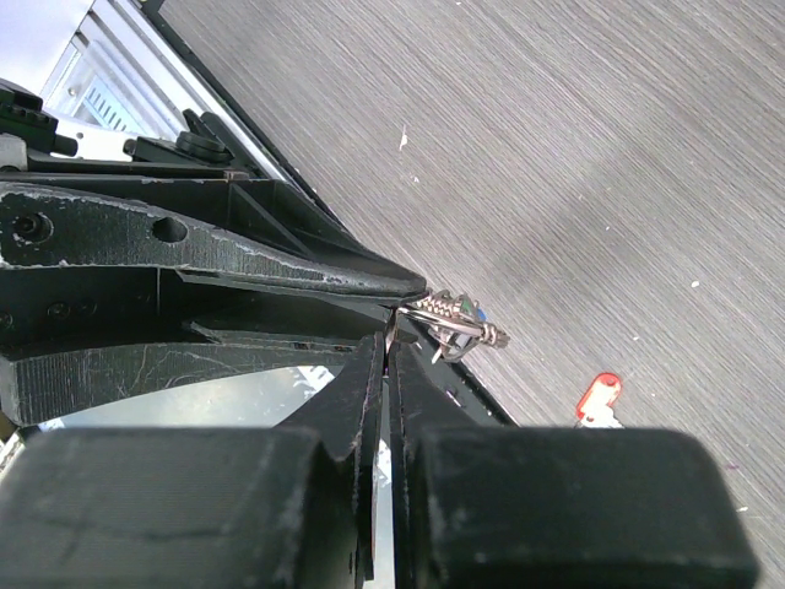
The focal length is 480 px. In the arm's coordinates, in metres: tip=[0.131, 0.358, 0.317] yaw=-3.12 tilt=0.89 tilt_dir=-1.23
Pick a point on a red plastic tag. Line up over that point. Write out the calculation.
Red plastic tag: pixel (604, 392)
Going straight down, the gripper lands at: (385, 352)
Gap right in the picture ≈ 0.080 m
Gap up in the picture ≈ -0.076 m
Picture right, in the arm's axes = (cos(yaw), sin(yaw)) = (cos(-3.12), sin(-3.12)) = (-1.000, -0.022)
Picture up, in the arm's axes = (-sin(yaw), cos(yaw)) = (0.022, -1.000)
Move = gap right * picture right + gap up * picture up = 0.080 * (-1.000, -0.022) + (-0.076) * (0.022, -1.000) = (-0.082, 0.074) m
Target = tip + move = (0.131, 0.358) + (-0.082, 0.074) = (0.049, 0.432) m
Length of the move = sqrt((-0.082)^2 + 0.074^2) = 0.110 m
Lined up before moving (within 0.02 m)? 0.110 >= 0.02, so no
